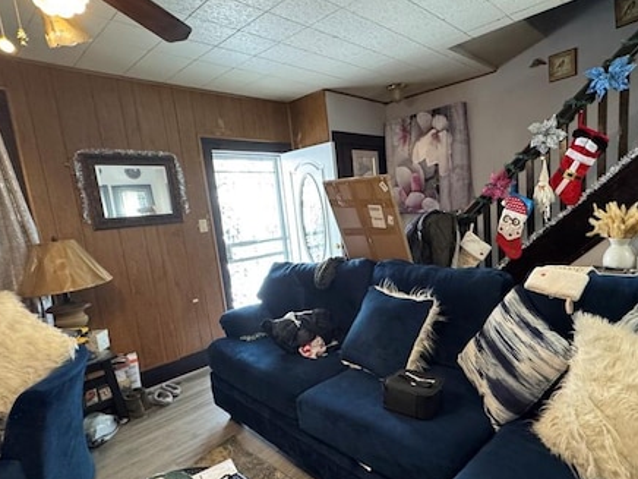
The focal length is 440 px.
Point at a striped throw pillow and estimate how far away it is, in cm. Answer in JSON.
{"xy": [514, 359], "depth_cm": 151.9}
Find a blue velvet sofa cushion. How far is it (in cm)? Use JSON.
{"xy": [395, 432], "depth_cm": 150.7}
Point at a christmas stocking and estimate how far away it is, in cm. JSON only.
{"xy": [577, 163], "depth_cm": 226.6}
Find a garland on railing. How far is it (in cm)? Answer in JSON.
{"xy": [600, 82], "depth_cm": 220.1}
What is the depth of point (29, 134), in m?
2.56
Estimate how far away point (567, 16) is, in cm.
320.2
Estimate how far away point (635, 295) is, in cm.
148.0
